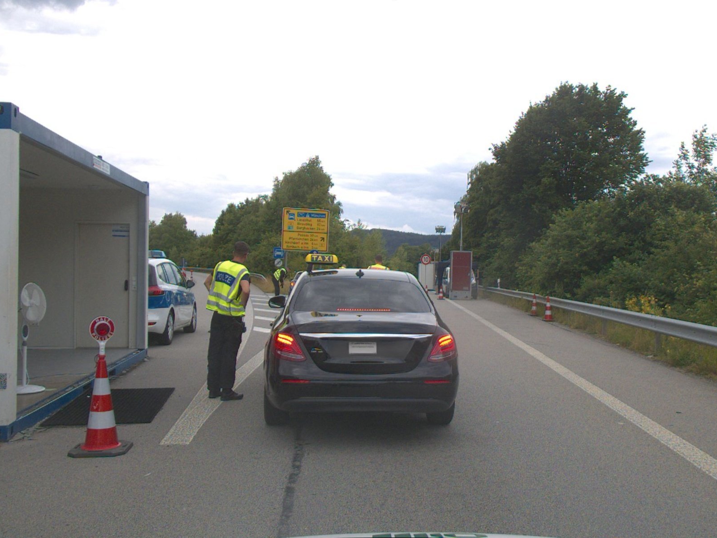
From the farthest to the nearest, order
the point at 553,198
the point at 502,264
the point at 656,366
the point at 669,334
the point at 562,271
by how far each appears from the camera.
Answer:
the point at 502,264 → the point at 553,198 → the point at 562,271 → the point at 669,334 → the point at 656,366

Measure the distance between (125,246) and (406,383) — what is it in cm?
765

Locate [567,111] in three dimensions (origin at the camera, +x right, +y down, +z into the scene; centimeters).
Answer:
(1193, -858, 4079)

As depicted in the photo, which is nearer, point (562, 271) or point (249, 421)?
point (249, 421)

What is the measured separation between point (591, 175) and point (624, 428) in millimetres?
35020

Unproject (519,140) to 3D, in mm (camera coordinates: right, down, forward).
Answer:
(9714, -7436, 43311)

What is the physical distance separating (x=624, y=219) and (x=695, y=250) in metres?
4.61

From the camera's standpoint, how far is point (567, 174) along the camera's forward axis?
132 ft

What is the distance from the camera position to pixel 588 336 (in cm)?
1716

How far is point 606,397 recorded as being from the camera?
8.75 meters

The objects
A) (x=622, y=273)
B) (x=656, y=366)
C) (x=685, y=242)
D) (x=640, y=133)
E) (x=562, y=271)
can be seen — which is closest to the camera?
(x=656, y=366)

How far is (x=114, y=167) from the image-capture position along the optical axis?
32.3ft

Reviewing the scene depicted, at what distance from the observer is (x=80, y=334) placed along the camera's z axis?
1221 cm

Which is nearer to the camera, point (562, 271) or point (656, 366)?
point (656, 366)

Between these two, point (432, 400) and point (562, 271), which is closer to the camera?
point (432, 400)

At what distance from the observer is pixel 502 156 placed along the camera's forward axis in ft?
143

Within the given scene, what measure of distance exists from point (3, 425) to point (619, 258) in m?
17.4

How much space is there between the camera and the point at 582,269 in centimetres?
2391

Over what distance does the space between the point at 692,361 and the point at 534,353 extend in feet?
8.88

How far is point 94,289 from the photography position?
12283 mm

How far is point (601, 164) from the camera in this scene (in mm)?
41230

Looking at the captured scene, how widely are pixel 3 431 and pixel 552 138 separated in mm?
38259

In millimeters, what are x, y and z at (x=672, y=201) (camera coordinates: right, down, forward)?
(10647, -2198, 24063)
